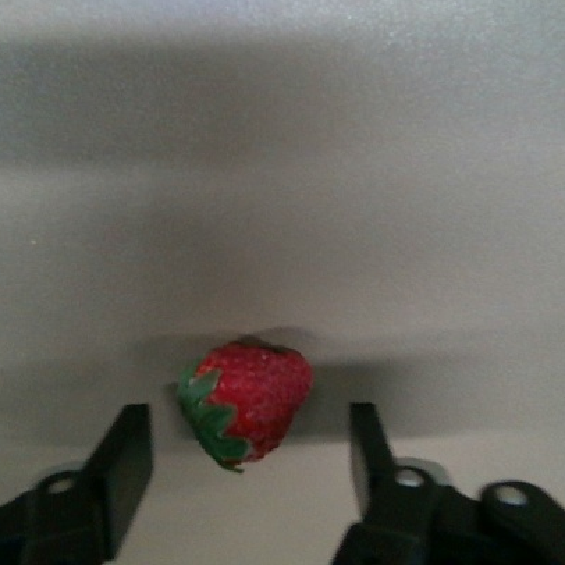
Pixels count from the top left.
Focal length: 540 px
Could a parallel gripper set to 0.6 inches close around the small red strawberry? Write 1 for yes and 0 for no.
Answer: 0
Depth to the small red strawberry, please. Give it in inches.
Answer: 5.6 inches.
